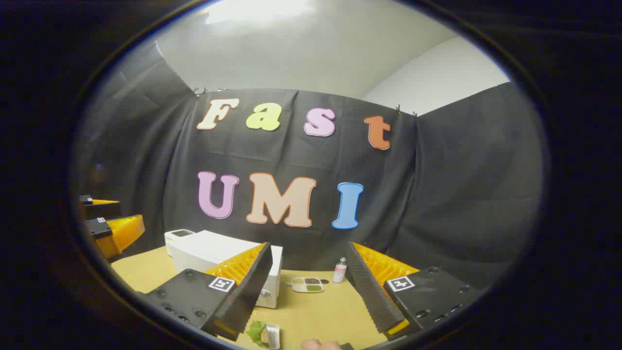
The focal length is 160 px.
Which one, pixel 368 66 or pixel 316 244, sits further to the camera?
pixel 368 66

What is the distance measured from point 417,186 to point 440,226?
1.190 feet

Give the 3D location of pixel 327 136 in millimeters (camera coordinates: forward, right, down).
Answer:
(918, 97, -290)

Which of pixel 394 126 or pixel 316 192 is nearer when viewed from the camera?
pixel 316 192

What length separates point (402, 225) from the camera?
0.893 meters

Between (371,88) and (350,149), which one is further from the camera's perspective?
(371,88)

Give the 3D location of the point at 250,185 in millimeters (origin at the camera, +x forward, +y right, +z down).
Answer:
(821, -346, 43)

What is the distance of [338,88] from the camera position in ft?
6.784

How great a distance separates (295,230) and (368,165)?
628 millimetres

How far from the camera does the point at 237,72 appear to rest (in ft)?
4.912

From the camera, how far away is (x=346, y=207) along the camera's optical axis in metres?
0.886

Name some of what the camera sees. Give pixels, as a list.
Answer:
- food (262, 333)

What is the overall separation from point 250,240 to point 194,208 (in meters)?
0.428

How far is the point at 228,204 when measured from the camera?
79.2cm

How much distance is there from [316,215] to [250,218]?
375mm

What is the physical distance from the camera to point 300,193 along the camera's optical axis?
85.2 centimetres

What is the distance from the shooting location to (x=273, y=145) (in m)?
0.866

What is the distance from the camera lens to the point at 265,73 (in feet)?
5.344
